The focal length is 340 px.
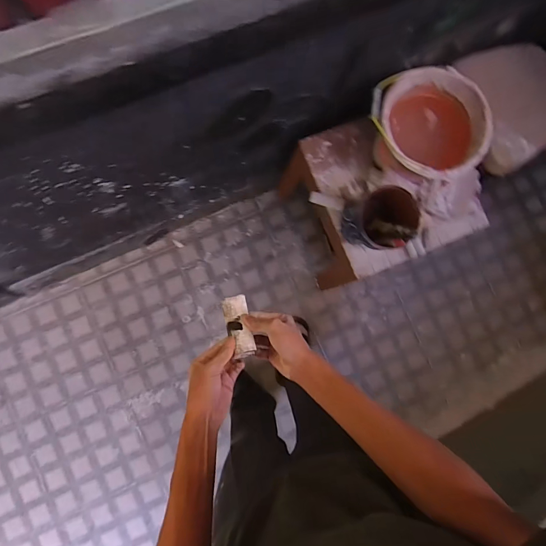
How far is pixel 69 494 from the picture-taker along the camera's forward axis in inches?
51.41

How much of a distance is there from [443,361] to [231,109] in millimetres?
1366

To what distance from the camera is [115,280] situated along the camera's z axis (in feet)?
4.533

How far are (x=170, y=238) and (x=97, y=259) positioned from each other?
0.935ft

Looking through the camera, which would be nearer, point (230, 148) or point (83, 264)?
point (230, 148)

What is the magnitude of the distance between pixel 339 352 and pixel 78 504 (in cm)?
118.7

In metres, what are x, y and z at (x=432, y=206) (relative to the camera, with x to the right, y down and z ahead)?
(0.482, -0.201, 1.019)

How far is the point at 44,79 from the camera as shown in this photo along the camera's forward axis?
0.472m

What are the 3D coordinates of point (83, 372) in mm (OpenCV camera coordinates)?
(-758, 399, 1351)

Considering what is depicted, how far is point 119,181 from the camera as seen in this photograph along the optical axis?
2.762 ft

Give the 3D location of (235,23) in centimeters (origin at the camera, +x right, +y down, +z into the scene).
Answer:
(-5.6, -37.5, 50.7)

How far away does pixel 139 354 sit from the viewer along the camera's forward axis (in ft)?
4.503

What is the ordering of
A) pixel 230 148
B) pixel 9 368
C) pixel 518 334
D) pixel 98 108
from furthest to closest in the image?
pixel 518 334
pixel 9 368
pixel 230 148
pixel 98 108

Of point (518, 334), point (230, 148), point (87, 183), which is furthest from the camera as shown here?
point (518, 334)

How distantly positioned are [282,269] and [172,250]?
0.467 m

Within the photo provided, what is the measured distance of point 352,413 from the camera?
424mm

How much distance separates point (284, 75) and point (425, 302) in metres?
1.152

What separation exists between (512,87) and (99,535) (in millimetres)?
2135

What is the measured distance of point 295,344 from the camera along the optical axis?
0.486 meters

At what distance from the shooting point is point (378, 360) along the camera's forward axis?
1462mm

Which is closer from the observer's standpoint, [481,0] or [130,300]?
[481,0]

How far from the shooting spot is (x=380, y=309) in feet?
4.773
